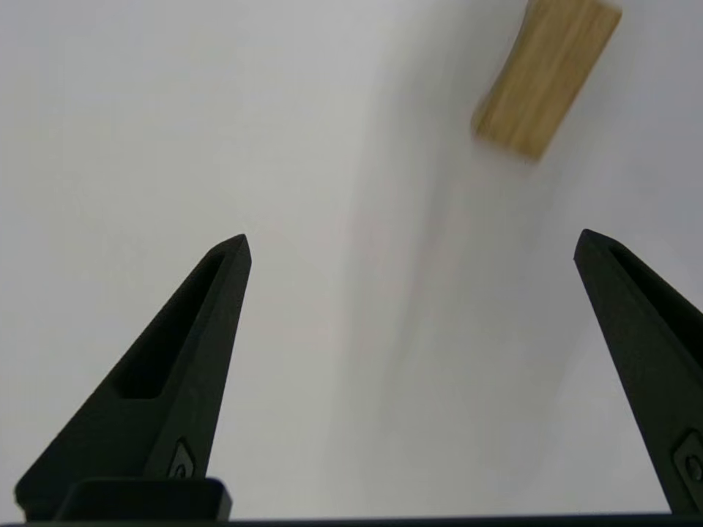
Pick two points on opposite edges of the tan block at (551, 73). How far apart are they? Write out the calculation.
Physical span: about 2.9 cm
Edge pixels: (510, 53), (581, 88)
Span in pixels = sqrt((581 - 510)^2 + (88 - 53)^2) = 79 px
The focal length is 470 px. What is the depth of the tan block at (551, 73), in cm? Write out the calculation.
Distance = focal length * physical span / span in pixels = 470 * 2.9 / 79 = 17.3 cm
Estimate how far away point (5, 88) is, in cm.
23.6
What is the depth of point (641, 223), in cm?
22.4
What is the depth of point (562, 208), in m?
0.226
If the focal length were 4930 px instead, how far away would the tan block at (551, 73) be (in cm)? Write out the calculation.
Distance = focal length * physical span / span in pixels = 4930 * 2.9 / 79 = 181.0 cm
